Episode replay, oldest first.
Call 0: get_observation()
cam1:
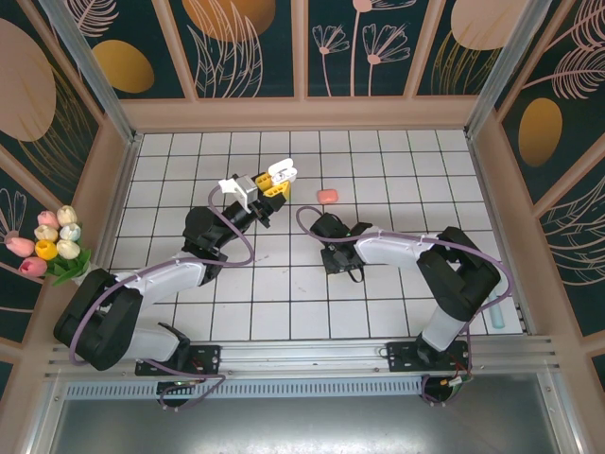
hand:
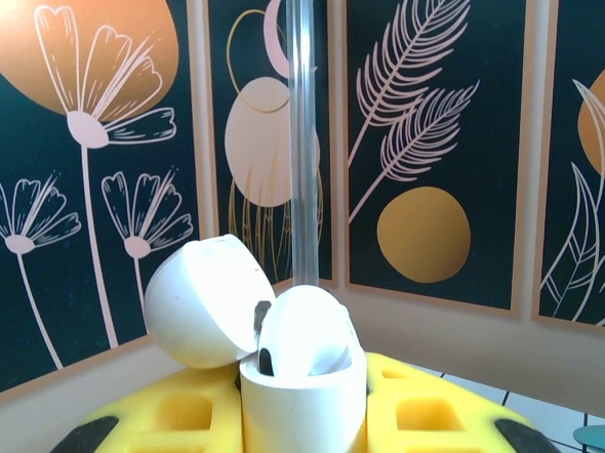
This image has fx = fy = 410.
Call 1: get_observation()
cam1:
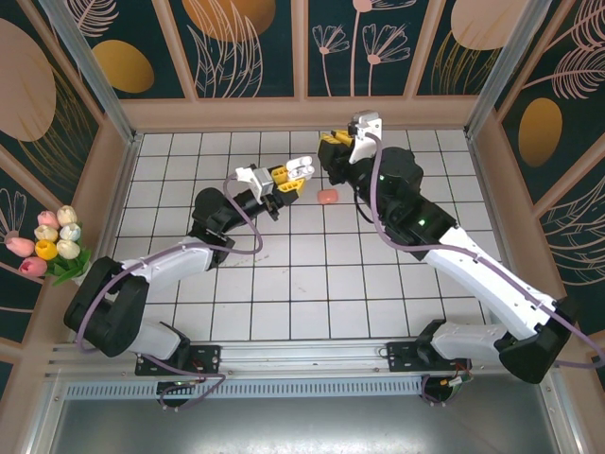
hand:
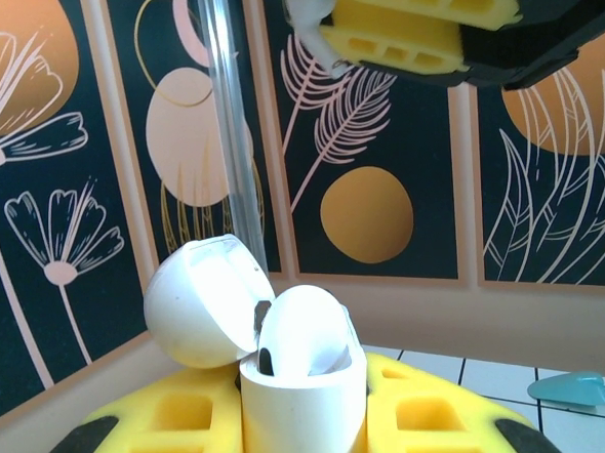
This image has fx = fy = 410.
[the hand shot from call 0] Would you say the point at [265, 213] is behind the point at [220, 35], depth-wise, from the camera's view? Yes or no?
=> yes
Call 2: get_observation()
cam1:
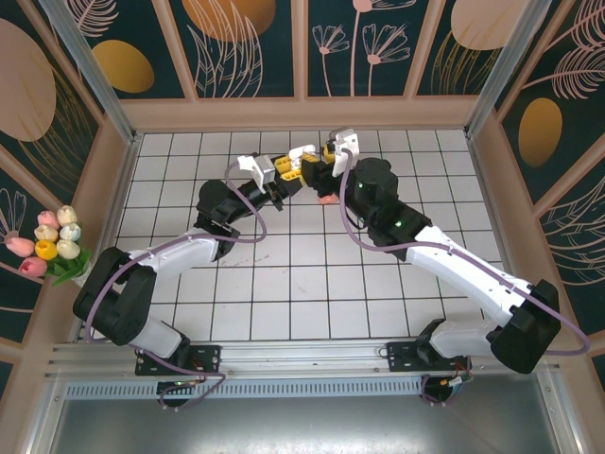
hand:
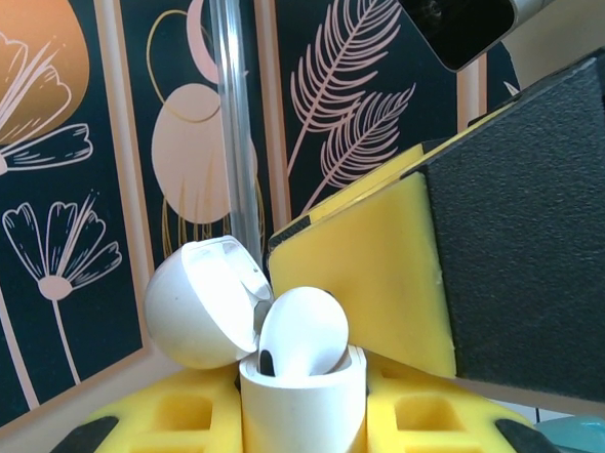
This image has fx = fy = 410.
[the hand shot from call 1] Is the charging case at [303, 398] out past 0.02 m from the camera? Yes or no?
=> yes
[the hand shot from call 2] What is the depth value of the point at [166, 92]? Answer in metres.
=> about 0.657 m
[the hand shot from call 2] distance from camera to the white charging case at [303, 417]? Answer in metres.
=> about 0.062 m
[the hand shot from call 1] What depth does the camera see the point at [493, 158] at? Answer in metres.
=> about 0.625 m
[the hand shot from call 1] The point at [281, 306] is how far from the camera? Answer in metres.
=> about 0.070 m
